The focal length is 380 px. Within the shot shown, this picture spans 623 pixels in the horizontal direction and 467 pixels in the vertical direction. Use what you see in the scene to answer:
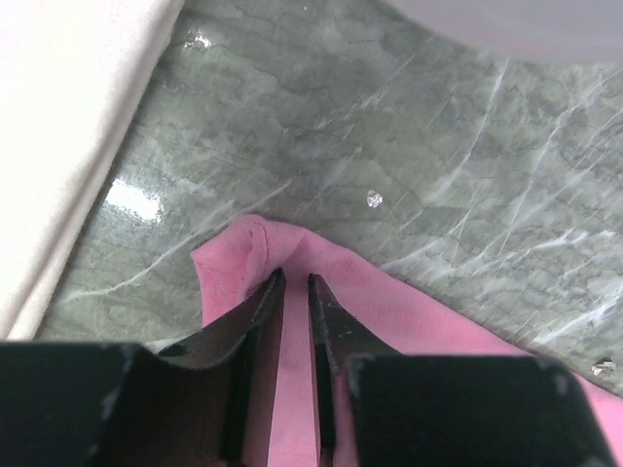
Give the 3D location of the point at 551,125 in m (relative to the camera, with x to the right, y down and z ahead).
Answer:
(0.097, -0.044, 0.152)

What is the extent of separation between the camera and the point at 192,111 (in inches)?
4.92

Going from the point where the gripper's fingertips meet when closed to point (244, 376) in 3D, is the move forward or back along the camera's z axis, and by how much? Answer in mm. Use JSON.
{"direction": "back", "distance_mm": 76}

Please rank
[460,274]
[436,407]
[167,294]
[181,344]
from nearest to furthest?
[436,407], [181,344], [167,294], [460,274]

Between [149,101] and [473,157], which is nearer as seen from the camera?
[149,101]

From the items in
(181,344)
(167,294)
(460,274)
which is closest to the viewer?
(181,344)

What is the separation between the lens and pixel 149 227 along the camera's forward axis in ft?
0.448

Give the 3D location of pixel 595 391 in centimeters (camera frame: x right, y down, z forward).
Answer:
(16.5, 9.0, 21.8)

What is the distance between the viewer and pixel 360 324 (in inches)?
3.68

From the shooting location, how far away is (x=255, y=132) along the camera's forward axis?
13.1 cm

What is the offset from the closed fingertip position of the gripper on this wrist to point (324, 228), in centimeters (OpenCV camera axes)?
(1.2, -2.1, 0.0)

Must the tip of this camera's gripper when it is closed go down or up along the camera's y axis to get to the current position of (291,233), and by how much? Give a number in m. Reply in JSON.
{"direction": "up", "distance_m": 0.019}

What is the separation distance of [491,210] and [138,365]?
0.517ft

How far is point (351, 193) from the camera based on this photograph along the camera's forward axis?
0.480 feet

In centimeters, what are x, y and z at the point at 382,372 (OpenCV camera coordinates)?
(0.6, 1.1, 3.2)

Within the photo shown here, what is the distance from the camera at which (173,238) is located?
0.458 ft

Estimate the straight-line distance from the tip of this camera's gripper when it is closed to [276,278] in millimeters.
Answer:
15

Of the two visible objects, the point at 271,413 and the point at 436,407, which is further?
the point at 271,413

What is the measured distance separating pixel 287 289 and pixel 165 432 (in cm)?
11.2

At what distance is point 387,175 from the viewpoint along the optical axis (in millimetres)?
146

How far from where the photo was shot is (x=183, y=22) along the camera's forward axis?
0.115m

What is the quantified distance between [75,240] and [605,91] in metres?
0.210

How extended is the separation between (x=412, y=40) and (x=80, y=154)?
0.111 m

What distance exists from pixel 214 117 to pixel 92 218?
55mm

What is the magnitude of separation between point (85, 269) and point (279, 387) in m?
0.096

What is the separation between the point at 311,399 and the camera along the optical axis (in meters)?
0.180
